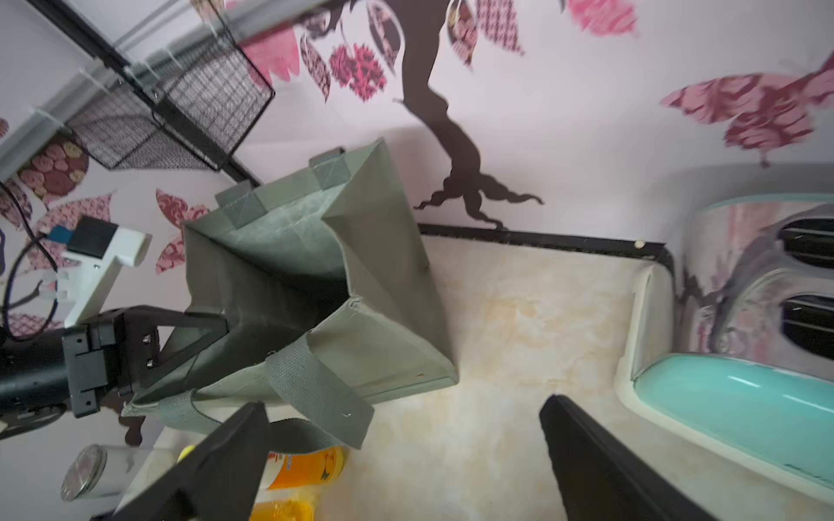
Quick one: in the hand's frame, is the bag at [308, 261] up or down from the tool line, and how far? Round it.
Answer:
12 centimeters down
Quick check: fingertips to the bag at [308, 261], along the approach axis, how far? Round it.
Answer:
32 centimeters
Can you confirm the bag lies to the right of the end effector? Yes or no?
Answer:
no
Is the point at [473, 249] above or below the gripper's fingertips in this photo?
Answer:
above
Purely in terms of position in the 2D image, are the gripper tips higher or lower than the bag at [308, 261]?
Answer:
lower
